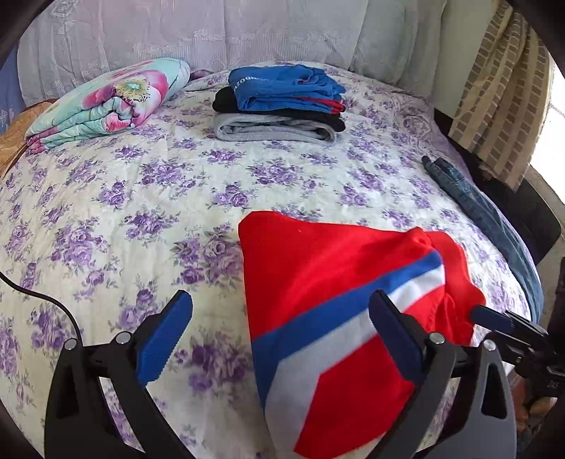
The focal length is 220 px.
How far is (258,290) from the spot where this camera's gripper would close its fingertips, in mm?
24

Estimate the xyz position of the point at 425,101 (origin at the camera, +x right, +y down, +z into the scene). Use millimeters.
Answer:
(635, -573, 660)

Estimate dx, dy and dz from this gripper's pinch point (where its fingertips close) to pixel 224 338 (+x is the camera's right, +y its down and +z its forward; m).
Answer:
(-0.041, 0.044, 0.014)

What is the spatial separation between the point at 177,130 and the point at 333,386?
44.8 cm

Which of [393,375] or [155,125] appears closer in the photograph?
[393,375]

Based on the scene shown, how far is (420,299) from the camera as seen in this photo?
0.459ft

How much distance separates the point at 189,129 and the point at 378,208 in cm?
37.1

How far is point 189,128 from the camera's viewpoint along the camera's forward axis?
369mm

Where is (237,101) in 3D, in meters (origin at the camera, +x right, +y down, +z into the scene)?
(-0.074, -0.225, 0.320)

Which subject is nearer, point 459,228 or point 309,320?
point 309,320

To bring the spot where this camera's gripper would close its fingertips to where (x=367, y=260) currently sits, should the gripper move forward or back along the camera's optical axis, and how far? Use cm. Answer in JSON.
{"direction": "forward", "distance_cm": 3.0}

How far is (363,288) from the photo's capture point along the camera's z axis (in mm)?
142

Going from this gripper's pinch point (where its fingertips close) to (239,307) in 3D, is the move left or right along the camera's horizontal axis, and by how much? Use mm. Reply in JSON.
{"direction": "left", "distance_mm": 32}

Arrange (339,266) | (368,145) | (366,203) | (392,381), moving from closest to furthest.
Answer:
(392,381) < (339,266) < (366,203) < (368,145)

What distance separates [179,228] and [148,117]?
1.205ft

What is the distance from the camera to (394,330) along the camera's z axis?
77 millimetres

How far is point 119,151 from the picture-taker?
0.265 meters

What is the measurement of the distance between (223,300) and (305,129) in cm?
37.2

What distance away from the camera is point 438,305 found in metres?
0.143

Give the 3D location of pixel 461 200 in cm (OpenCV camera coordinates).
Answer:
(39.9, -7.0, 35.2)

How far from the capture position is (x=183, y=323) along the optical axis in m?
0.095

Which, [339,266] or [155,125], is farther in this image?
[155,125]

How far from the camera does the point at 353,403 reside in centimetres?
9.2

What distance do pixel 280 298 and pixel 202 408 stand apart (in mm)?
97

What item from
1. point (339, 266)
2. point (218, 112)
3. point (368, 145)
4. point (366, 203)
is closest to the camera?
point (339, 266)

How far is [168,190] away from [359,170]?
0.313 metres

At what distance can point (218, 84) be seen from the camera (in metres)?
0.552
